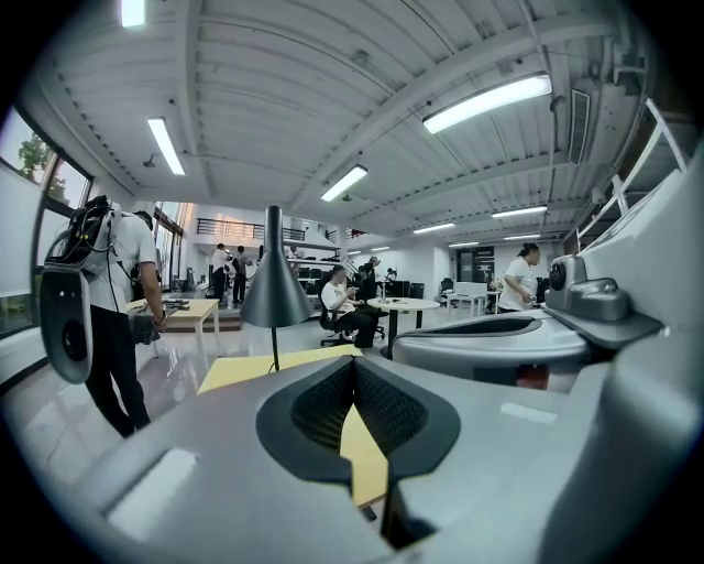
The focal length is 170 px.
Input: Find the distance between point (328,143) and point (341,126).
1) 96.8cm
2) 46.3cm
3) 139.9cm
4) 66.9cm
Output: 4
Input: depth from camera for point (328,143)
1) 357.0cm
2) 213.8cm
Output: 1
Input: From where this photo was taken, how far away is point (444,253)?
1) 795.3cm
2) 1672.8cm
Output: 1
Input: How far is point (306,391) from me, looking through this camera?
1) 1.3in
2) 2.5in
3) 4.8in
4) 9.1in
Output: 2
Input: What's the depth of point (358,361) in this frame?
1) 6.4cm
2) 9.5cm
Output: 2
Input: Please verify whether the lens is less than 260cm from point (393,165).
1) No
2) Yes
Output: 1
